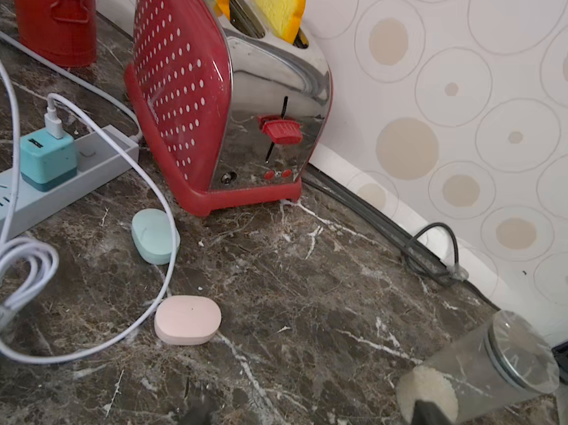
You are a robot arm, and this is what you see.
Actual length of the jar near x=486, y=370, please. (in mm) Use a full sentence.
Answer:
Judging from the image, the jar near x=486, y=370 is about 160 millimetres long.
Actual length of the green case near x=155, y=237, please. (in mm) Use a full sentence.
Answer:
Judging from the image, the green case near x=155, y=237 is about 59 millimetres long.
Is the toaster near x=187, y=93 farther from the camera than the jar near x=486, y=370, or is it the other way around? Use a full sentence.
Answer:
Between the jar near x=486, y=370 and the toaster near x=187, y=93, the one that lies farther from the camera is the toaster.
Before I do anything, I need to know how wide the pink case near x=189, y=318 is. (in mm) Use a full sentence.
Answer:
The real-world width of the pink case near x=189, y=318 is close to 60 millimetres.
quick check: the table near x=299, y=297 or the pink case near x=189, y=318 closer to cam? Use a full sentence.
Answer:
Weighing the table near x=299, y=297 against the pink case near x=189, y=318 for camera distance, the nearer is the pink case.
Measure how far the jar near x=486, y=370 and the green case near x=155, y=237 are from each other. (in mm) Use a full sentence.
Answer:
The straight-line distance between the jar near x=486, y=370 and the green case near x=155, y=237 is 339 millimetres.
